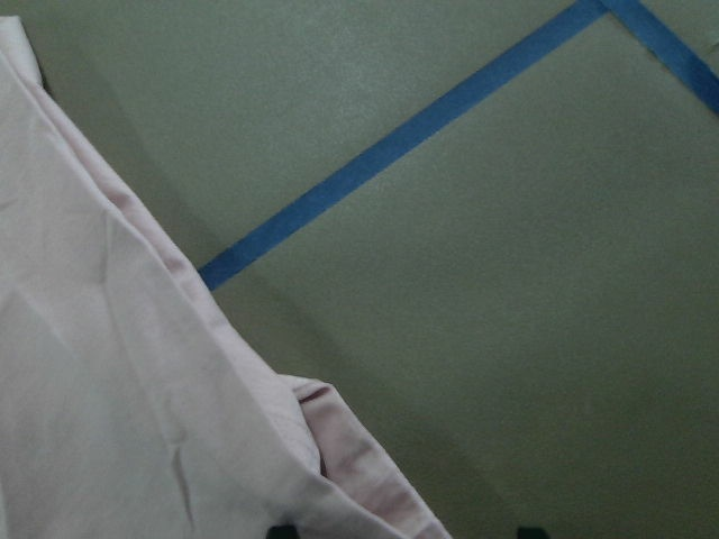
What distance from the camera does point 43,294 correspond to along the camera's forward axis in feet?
0.63

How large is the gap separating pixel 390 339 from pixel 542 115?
0.303 ft

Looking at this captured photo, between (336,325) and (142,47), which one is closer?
(336,325)

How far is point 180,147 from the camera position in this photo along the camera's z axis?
20.0cm

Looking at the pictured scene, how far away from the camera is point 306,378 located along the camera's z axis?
0.17m

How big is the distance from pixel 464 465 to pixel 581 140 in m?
0.11

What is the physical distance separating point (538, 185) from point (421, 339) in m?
0.06

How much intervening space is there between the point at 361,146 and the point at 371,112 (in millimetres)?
14

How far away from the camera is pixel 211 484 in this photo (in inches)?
6.27

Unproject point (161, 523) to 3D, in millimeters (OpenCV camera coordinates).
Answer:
(-63, 81, 165)

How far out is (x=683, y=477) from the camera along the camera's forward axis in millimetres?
146

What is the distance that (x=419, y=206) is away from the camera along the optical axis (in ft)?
0.58

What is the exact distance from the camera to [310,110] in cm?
19.4

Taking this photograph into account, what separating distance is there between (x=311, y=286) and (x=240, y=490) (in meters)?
0.07

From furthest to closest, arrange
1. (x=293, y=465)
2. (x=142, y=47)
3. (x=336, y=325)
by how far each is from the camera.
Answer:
(x=142, y=47) → (x=336, y=325) → (x=293, y=465)

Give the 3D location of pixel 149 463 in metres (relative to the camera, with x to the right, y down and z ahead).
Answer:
(-0.068, 0.063, 0.168)

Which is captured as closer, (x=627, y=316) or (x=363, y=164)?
(x=627, y=316)

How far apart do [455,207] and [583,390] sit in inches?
2.75

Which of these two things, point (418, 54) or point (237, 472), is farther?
point (418, 54)

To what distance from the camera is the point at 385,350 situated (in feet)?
0.55

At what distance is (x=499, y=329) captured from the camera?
164 mm

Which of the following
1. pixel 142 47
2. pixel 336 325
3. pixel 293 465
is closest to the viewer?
pixel 293 465

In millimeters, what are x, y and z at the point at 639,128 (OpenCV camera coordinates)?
(92, -46, 170)
